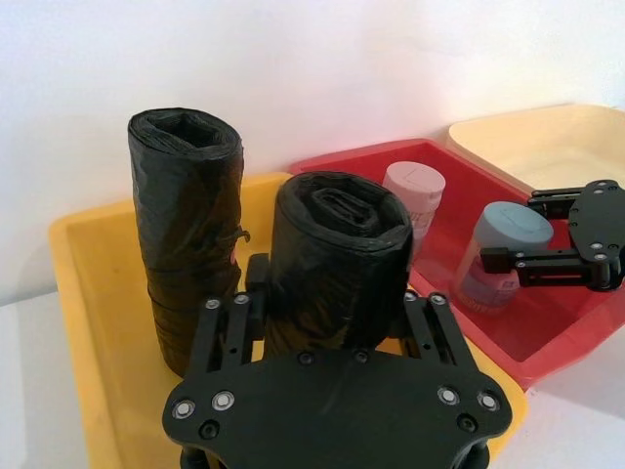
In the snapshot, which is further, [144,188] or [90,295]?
[90,295]

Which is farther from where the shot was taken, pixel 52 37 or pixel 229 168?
pixel 52 37

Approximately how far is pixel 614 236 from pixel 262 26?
256mm

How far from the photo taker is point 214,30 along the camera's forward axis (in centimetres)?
25.3

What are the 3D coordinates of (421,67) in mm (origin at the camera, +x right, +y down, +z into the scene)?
(111, -169, 386)

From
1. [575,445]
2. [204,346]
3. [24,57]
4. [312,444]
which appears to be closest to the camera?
[312,444]

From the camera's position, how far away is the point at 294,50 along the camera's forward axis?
0.295 m

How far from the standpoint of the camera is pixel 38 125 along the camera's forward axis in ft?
0.723

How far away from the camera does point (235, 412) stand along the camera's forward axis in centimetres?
9.8

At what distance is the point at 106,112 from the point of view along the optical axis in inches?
9.41

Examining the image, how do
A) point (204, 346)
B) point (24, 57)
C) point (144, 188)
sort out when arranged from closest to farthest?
1. point (204, 346)
2. point (144, 188)
3. point (24, 57)

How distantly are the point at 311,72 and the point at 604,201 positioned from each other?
0.225 metres

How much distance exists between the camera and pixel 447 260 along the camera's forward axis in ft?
1.238

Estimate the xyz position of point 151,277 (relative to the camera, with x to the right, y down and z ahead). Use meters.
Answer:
(-0.080, 0.021, 0.192)

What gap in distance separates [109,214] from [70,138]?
54 mm

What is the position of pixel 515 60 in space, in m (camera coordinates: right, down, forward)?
(0.253, -0.219, 0.474)

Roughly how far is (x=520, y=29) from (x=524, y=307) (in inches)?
13.10

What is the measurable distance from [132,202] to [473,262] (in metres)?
0.258

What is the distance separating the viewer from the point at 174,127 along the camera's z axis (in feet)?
0.574

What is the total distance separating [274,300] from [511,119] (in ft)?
1.696

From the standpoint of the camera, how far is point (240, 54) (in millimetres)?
271

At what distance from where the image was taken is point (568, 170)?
1.948 ft

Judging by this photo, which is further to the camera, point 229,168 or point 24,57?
point 24,57
